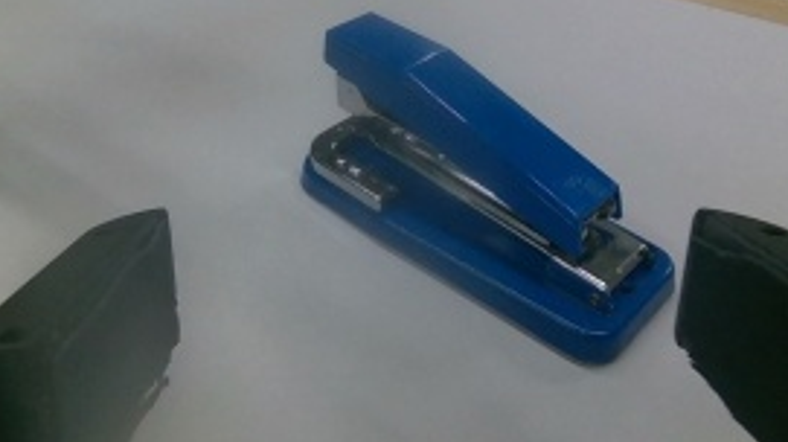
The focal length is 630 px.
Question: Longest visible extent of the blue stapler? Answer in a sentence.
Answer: Tip to tip, the blue stapler measures about 130 mm.

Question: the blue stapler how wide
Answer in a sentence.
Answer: The breadth of the blue stapler is about 59 mm.

